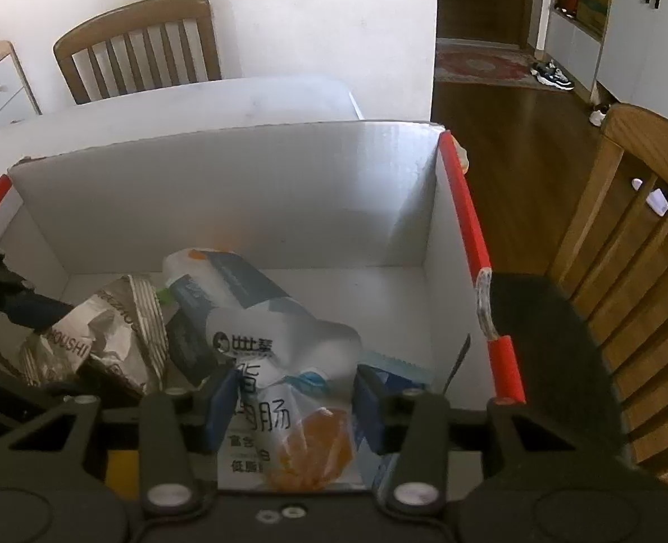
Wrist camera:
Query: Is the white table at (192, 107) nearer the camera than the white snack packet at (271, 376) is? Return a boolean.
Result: false
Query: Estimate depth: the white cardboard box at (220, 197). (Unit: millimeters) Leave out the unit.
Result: 238
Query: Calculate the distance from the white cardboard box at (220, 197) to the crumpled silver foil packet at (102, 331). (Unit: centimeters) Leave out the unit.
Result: 10.9
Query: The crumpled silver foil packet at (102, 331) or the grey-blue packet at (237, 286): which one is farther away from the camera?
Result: grey-blue packet
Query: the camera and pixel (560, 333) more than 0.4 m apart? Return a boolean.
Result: true
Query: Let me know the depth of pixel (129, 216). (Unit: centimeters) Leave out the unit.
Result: 24.6
